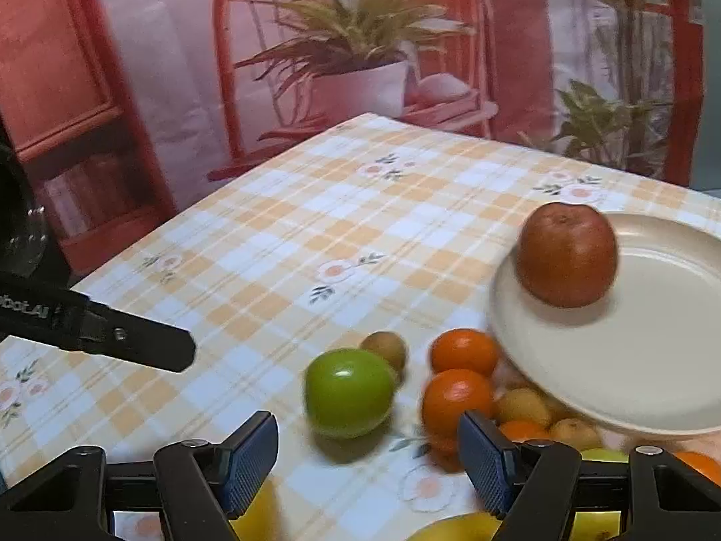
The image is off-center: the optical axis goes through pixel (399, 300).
How is the green apple positioned relative to the camera? Give its x, y, z in inches, where the axes are x right, y down, z forward. Answer: -0.3, 1.7, 9.1
